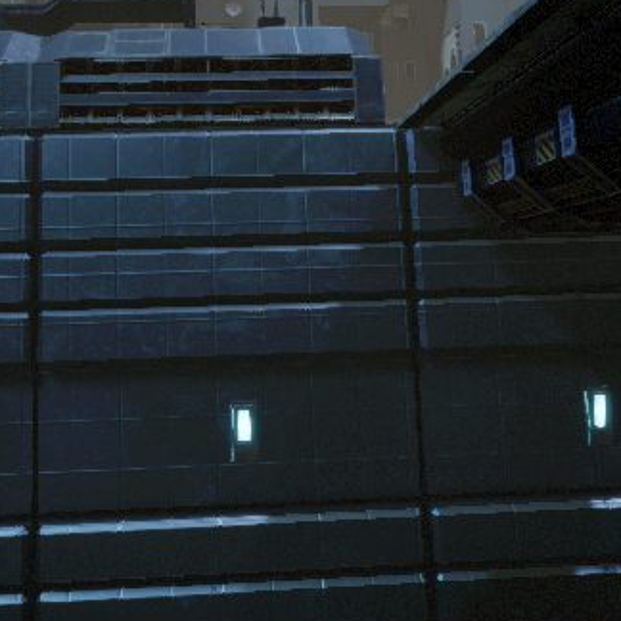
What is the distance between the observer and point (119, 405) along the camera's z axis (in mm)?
9611

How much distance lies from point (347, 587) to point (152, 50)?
9.10 metres

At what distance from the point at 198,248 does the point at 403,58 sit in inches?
927

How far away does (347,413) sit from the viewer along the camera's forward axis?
1019cm

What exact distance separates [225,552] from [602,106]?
7838 mm

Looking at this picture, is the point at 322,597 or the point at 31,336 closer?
the point at 31,336

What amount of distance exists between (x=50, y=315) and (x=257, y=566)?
490 centimetres

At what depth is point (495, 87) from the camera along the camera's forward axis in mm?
8077

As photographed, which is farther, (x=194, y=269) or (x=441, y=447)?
(x=441, y=447)

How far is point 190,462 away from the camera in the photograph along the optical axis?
982cm

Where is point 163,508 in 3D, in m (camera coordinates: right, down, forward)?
(-2.35, 3.04, 9.98)

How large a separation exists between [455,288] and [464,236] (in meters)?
0.92

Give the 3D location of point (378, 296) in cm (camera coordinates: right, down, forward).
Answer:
(106, -30, 1022)

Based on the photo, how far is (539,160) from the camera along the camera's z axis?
764 cm

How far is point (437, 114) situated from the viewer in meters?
9.90

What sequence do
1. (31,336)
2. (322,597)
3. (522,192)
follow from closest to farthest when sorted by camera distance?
(522,192) < (31,336) < (322,597)

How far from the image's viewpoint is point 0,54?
9368 millimetres

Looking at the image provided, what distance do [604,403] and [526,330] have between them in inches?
66.3

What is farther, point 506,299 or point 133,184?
point 506,299

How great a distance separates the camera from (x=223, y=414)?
988 centimetres

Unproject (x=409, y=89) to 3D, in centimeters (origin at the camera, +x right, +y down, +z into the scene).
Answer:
(475, -1086, 2932)

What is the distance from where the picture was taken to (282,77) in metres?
10.0

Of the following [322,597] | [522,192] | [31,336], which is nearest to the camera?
[522,192]
